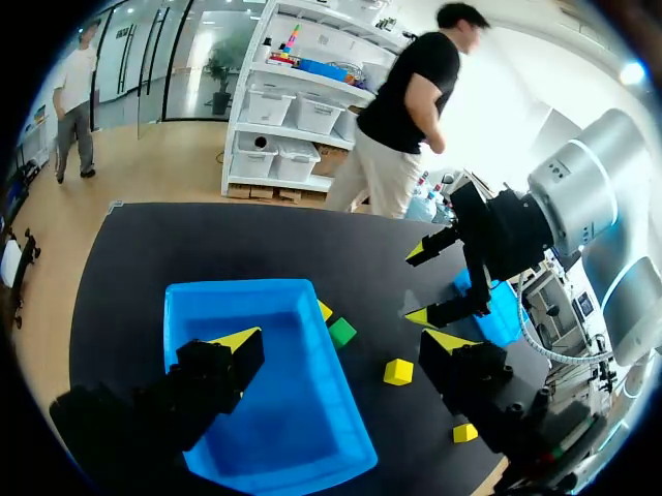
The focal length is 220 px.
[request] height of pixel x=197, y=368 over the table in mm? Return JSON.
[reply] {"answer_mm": 195}
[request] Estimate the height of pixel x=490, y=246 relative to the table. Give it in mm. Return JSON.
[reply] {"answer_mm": 217}
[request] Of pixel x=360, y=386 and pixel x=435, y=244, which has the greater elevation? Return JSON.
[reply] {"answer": "pixel x=435, y=244"}
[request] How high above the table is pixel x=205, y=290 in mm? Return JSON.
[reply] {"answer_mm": 67}
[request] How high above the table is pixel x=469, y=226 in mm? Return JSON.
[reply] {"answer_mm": 218}
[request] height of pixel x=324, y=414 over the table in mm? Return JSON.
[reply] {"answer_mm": 0}
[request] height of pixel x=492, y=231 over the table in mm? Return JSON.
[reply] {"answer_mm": 229}
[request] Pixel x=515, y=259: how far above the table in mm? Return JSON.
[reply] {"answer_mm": 227}
